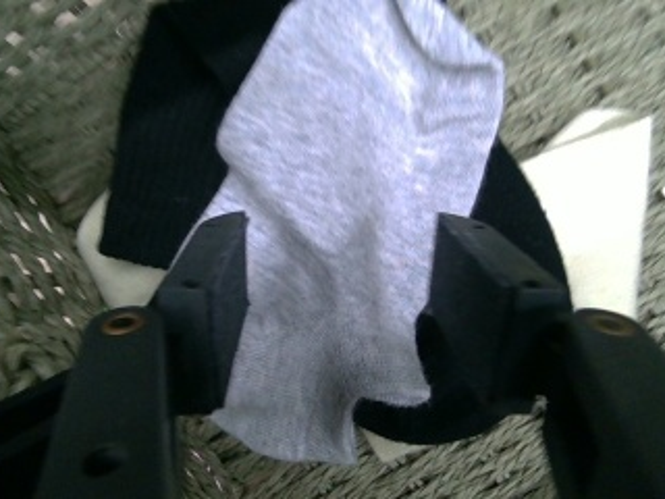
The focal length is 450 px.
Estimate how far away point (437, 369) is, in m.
0.131
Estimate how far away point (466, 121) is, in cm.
13.1
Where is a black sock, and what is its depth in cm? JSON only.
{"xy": [161, 134], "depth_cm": 13.2}
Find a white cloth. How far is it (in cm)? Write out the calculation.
Position in the image: (599, 196)
Opposite edges: (543, 206), (643, 215)
Apparent span = sqrt((643 - 543)^2 + (215 - 206)^2) = 100 px
Real span ≈ 3.1 cm
Depth = focal length * real span / apparent span = 450 * 3.1 / 100 = 13.9 cm
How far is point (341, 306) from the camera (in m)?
0.121
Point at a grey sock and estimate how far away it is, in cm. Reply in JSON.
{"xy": [360, 156], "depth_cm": 11.5}
